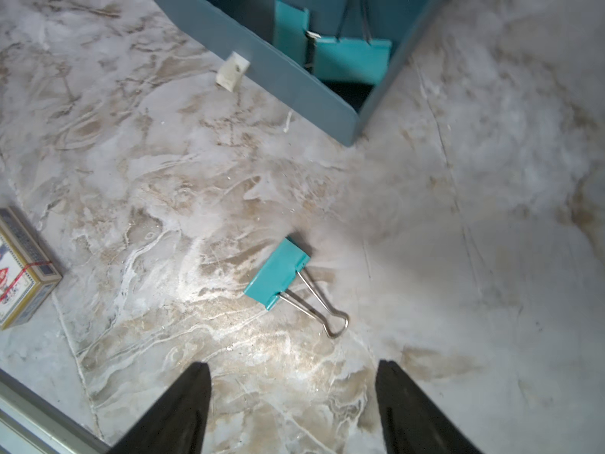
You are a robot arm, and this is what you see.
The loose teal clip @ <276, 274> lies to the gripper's left.
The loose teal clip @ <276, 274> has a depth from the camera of 7.6 inches.
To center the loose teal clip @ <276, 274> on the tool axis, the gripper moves 0.6 inches left and 1.1 inches down.
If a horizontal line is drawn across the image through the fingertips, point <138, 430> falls below it.
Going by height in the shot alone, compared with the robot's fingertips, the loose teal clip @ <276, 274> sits higher.
